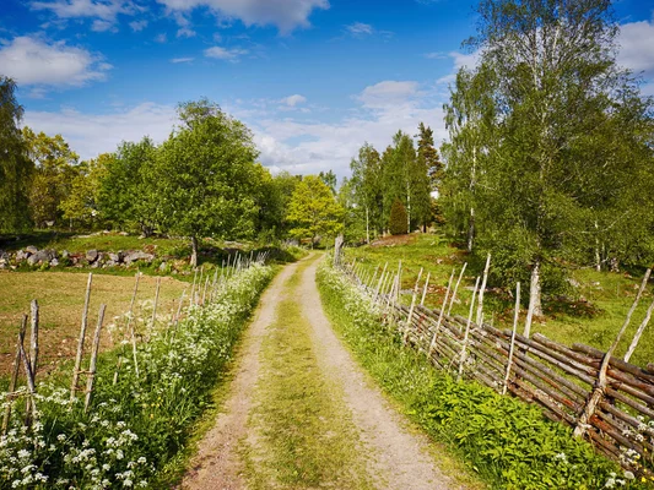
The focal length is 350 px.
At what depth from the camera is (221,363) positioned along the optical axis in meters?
10.7

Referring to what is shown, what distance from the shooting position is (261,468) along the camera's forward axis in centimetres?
604

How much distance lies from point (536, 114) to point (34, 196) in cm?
6052

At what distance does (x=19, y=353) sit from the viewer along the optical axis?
500 cm

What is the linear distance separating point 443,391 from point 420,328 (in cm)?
366

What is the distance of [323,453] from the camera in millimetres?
6479

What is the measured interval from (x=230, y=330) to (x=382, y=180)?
4619 cm

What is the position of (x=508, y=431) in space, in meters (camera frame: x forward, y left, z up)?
(6.02, -3.13, -3.22)

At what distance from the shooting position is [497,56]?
19.2 metres

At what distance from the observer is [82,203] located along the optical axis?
1918 inches

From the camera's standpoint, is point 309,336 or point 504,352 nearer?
point 504,352

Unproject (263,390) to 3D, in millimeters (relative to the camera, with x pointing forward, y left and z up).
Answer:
(9201, 1690, -3846)

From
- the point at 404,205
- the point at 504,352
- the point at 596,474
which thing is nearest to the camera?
the point at 596,474

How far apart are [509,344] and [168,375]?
7.80 m

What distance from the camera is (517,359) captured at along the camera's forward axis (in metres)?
7.75

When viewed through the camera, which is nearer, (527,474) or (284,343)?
(527,474)

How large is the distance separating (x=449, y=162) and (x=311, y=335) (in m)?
22.6

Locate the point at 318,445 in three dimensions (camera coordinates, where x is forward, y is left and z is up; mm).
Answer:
(6745, 169, -3886)

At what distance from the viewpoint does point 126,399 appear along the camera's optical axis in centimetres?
704

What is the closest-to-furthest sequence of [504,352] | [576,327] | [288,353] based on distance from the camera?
[504,352] < [288,353] < [576,327]

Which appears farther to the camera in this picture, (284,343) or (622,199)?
(622,199)

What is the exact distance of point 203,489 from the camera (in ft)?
18.1

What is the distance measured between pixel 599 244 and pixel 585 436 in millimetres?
15518
